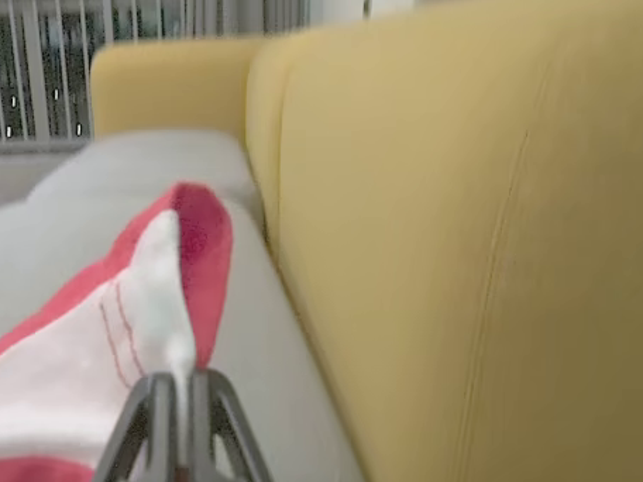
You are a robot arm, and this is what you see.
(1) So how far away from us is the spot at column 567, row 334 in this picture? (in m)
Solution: 0.433
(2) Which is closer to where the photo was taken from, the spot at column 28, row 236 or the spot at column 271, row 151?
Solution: spot at column 28, row 236
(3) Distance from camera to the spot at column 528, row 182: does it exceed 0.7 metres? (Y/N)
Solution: N.
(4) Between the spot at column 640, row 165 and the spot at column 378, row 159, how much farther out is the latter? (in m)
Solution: 0.268
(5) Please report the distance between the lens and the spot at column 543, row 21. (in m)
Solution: 0.455
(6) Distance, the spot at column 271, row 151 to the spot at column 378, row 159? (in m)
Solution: 1.012
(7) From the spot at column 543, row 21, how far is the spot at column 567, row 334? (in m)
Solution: 0.182
